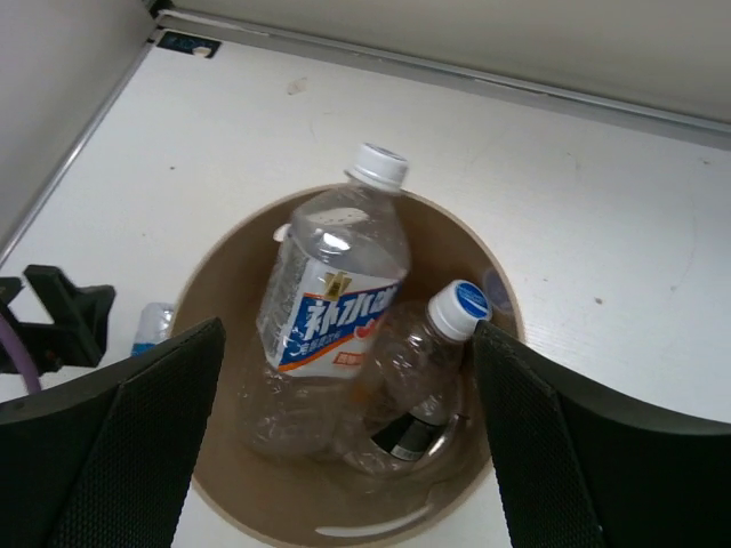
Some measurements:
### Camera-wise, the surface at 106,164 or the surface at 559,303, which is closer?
The surface at 559,303

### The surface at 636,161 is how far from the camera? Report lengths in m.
0.504 metres

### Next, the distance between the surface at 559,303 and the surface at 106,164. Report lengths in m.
0.621 metres

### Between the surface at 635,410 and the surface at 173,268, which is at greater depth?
The surface at 173,268

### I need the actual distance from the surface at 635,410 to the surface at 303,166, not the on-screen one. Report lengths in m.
0.539 metres

